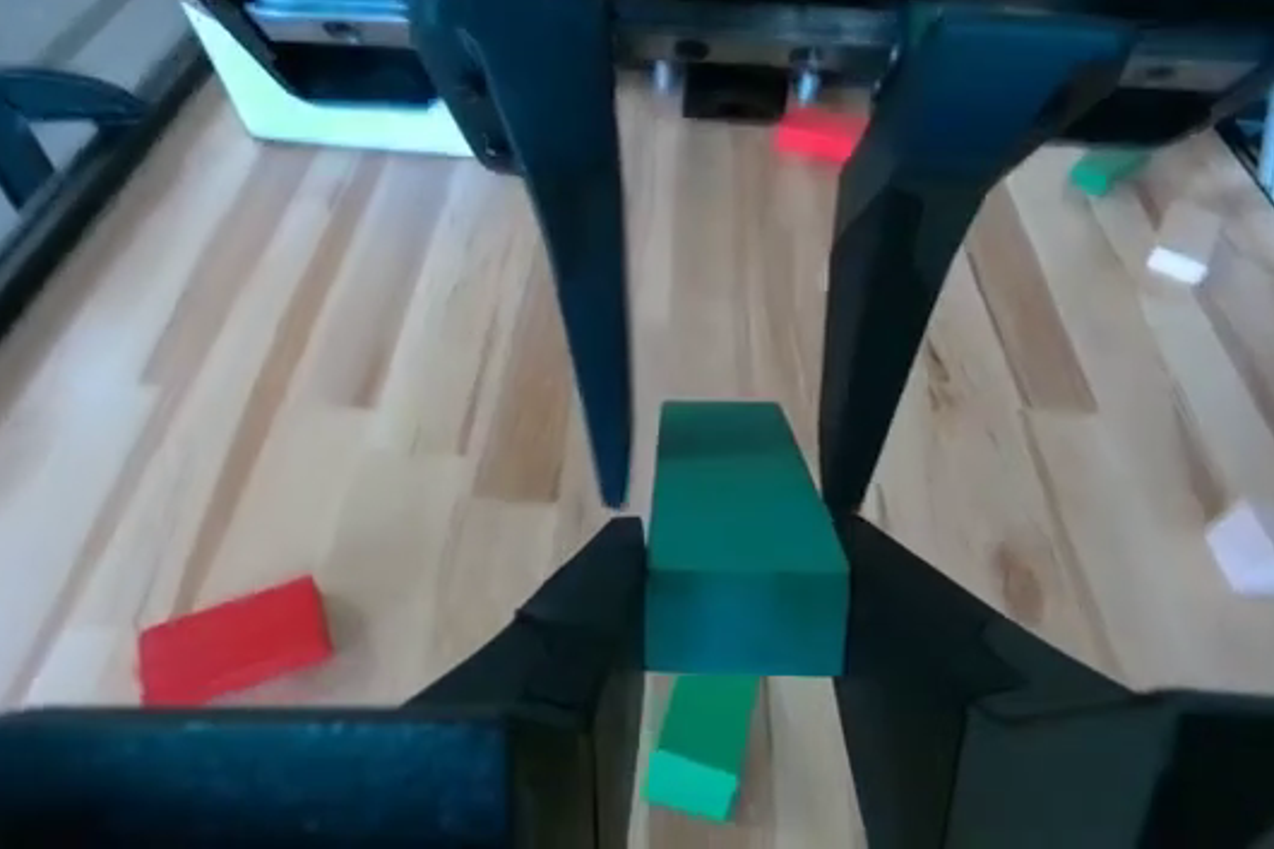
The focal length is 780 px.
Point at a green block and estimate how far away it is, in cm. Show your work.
Pixel: (746, 559)
Endpoints: (650, 538), (835, 538)
Apparent size = 835 − 650 = 185 px
Real size ≈ 2.3 cm
Distance = focal length × real size / apparent size = 780 × 2.3 / 185 = 9.7 cm
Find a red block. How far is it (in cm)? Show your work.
Pixel: (251, 640)
Endpoints: (218, 607), (245, 689)
Apparent size = √((245 − 218)² + (689 − 607)²) = 86 px
Real size ≈ 3.2 cm
Distance = focal length × real size / apparent size = 780 × 3.2 / 86 = 29.0 cm
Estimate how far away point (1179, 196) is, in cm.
52.5
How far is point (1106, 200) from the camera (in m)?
0.52
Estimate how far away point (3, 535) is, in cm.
31.2
